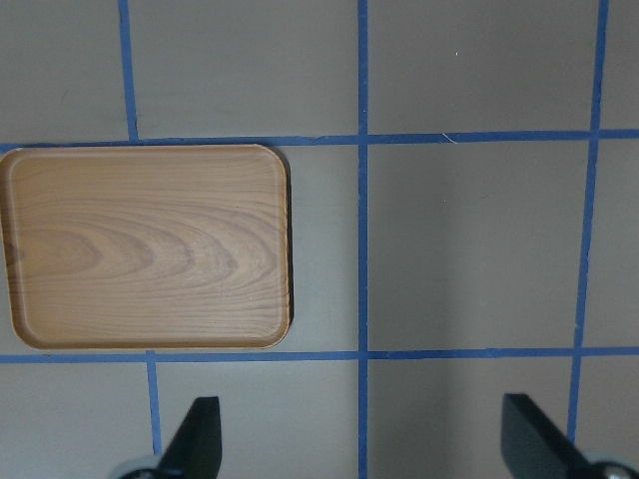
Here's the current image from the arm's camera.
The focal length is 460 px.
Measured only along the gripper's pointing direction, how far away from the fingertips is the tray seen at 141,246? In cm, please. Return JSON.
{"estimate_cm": 35.0}

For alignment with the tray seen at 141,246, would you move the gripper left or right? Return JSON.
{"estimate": "left"}

